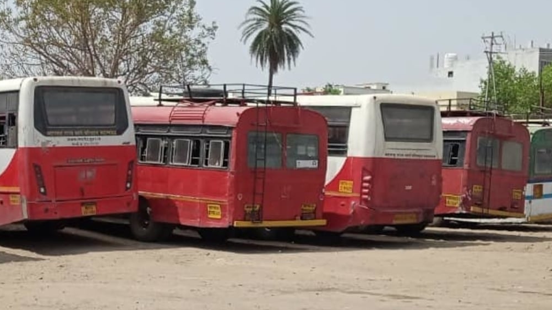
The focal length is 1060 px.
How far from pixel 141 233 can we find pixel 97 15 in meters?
19.2

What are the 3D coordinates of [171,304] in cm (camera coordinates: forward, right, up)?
(1119, -111, -159)

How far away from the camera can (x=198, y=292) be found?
40.4ft

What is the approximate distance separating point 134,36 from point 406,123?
19.8 metres

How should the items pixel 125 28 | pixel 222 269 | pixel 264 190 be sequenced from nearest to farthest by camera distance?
pixel 222 269
pixel 264 190
pixel 125 28

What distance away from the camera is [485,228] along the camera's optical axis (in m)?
25.5

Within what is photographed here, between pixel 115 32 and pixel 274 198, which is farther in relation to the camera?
pixel 115 32

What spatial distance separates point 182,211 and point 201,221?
0.49m

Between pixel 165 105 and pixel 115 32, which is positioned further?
pixel 115 32

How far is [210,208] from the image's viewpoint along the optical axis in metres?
17.9

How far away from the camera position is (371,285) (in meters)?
13.3

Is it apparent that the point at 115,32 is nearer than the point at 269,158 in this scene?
No

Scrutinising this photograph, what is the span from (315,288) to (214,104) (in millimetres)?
6674

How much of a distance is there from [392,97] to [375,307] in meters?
8.71

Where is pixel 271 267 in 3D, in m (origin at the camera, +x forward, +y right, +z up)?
(15.20, -0.07, -1.63)

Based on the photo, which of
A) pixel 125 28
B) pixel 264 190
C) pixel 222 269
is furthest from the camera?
pixel 125 28

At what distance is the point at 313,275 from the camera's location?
1424 cm

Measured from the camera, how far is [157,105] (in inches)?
790

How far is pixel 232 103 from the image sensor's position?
18.9m

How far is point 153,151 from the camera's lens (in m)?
19.4

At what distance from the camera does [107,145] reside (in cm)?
1766

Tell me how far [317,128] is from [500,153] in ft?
18.1

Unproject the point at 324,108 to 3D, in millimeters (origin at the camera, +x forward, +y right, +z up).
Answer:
(19954, 916, 889)
